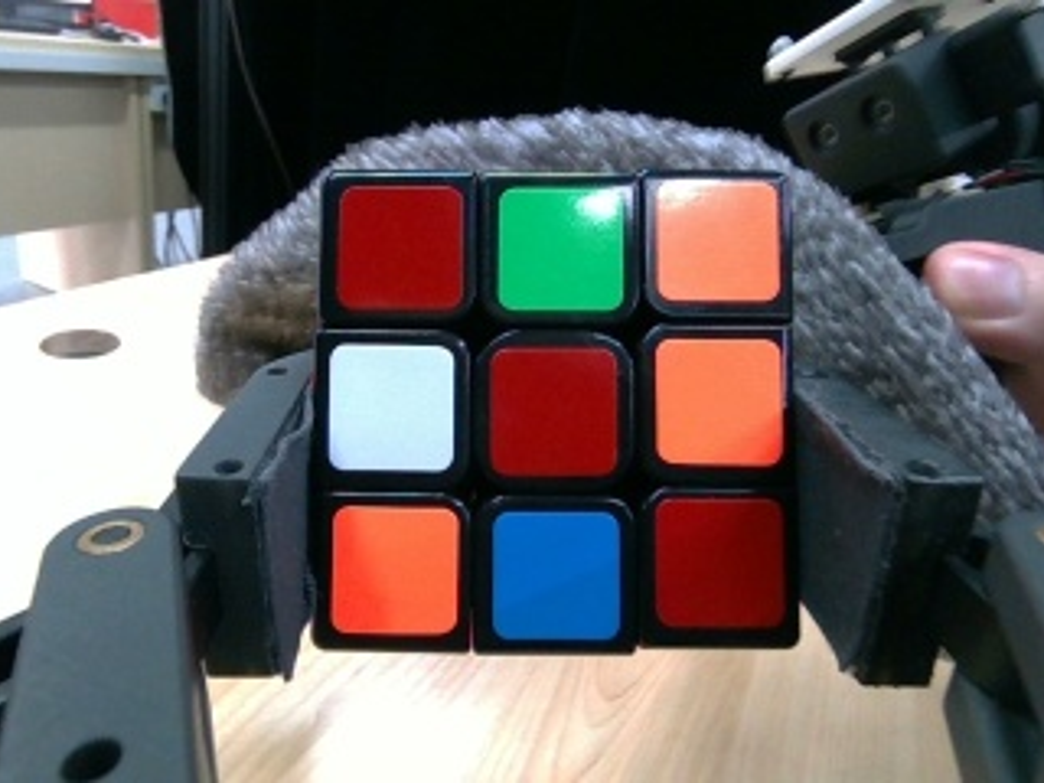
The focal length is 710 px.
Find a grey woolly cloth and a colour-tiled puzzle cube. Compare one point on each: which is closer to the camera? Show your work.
Grey woolly cloth: pixel (875, 334), depth ≈ 12.5 cm
Colour-tiled puzzle cube: pixel (556, 513), depth ≈ 9.0 cm
Comparison: 9.0 < 12.5
Closer to the camera: colour-tiled puzzle cube
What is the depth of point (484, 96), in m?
1.323
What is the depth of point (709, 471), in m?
0.090
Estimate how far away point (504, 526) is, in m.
0.090
